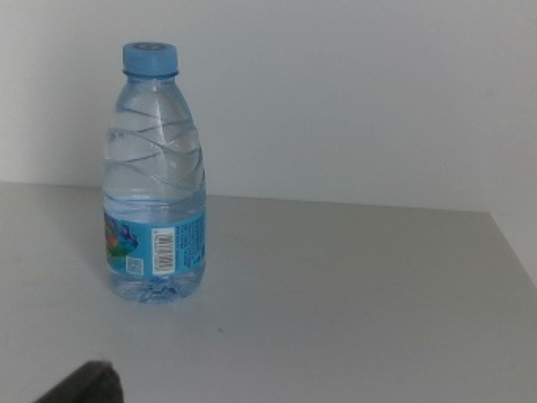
The bottle located at (155, 177) is roughly 6.4 centimetres across.
The distance from the camera to the bottle located at (155, 177) is 45.9 centimetres.
Along its longest axis, the bottle located at (155, 177) measures 17.2 centimetres.
